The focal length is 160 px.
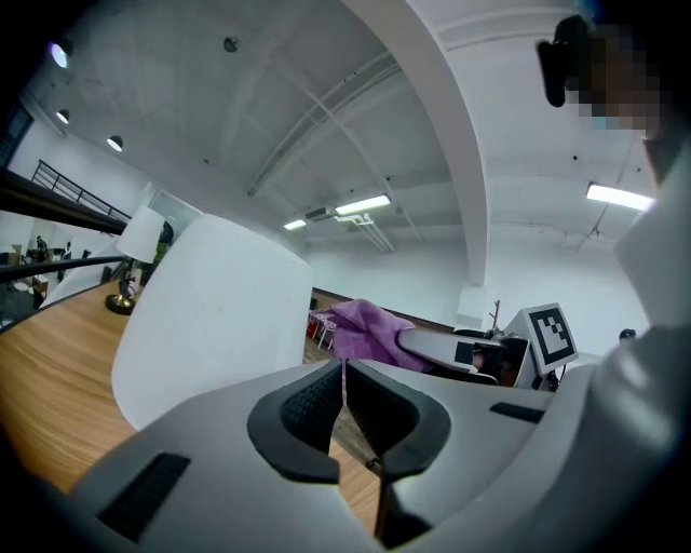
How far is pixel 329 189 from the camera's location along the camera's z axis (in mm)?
3557

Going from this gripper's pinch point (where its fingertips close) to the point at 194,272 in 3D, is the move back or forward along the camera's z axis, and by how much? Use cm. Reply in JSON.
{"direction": "back", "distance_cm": 1.9}

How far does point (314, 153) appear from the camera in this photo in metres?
2.677

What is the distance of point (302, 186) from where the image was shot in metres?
3.790

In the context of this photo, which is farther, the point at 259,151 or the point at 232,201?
the point at 232,201

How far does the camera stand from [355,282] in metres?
4.295

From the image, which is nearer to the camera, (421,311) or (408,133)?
(408,133)

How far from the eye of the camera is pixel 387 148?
2.086 m

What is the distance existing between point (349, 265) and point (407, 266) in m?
1.716

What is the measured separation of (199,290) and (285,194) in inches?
207.20

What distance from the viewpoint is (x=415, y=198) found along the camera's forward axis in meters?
2.717

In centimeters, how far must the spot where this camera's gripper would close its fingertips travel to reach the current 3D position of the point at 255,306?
8.1

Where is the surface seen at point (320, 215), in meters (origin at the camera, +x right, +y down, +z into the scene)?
(-0.532, -1.421, 3.476)

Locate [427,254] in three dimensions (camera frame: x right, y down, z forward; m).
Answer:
(1.820, -0.543, 3.329)

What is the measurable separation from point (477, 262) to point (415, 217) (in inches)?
72.27

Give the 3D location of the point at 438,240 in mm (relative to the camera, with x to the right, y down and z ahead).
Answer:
(2086, -854, 3243)

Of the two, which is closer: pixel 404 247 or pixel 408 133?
pixel 408 133

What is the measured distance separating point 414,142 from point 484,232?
1.656m

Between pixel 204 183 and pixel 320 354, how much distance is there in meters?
6.179

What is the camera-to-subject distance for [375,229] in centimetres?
318.7

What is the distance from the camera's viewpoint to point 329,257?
533.0 cm

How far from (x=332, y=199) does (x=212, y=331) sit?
430.4 centimetres

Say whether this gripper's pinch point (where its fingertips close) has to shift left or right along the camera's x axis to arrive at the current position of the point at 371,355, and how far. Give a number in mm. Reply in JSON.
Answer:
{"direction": "right", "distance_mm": 24}

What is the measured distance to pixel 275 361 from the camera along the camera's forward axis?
120 millimetres

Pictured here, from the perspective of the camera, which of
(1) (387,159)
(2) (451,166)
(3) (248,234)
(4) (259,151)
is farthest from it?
(4) (259,151)

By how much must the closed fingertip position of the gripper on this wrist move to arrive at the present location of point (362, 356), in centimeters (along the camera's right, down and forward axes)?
(1.3, 3.5, 6.4)

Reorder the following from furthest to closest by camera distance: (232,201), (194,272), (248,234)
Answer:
(232,201) > (248,234) > (194,272)
